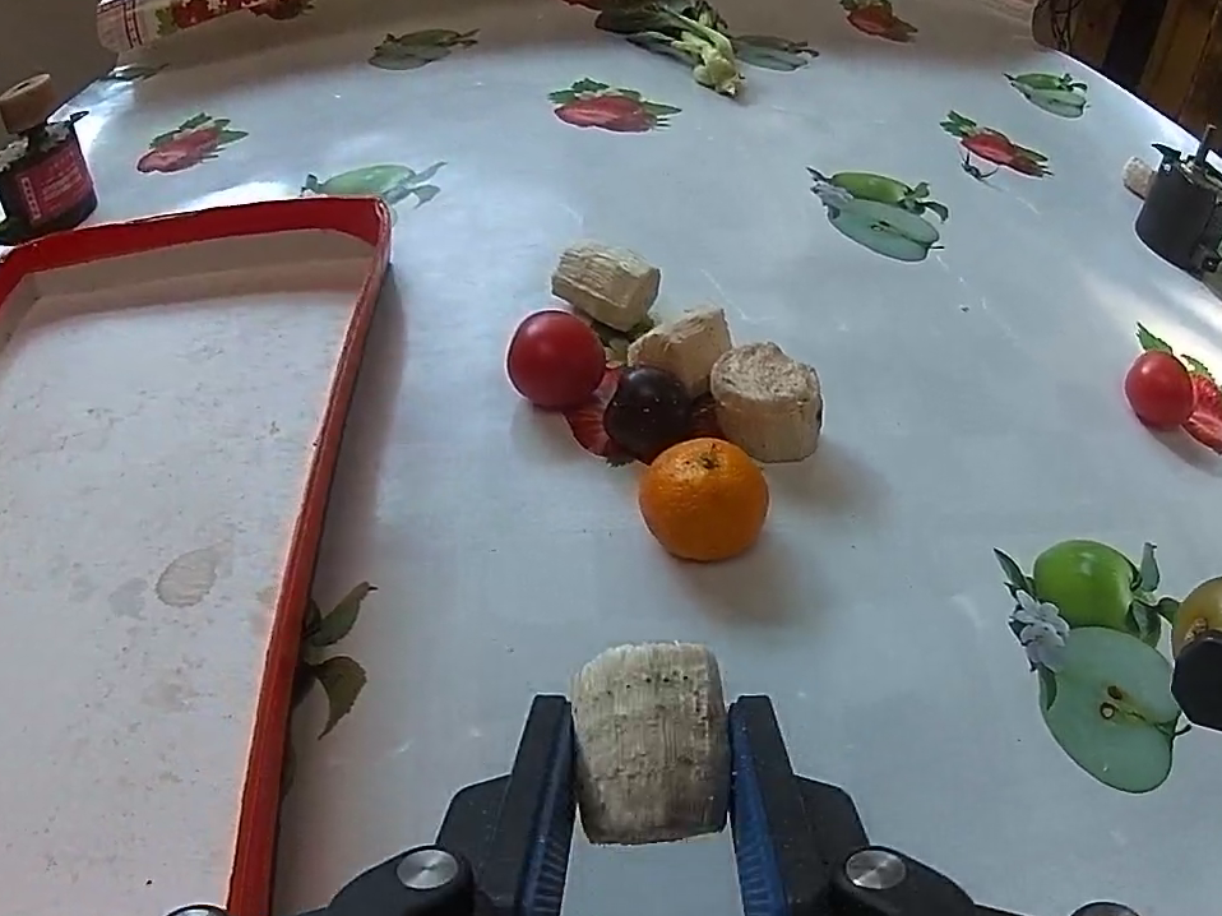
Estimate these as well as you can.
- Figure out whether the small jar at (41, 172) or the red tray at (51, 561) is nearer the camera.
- The nearer one is the red tray.
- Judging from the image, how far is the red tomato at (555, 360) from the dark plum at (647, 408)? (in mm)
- The distance is about 35 mm.
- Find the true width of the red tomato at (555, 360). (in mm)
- I'd estimate 33 mm.
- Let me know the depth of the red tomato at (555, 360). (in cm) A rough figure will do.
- It's about 25 cm away.
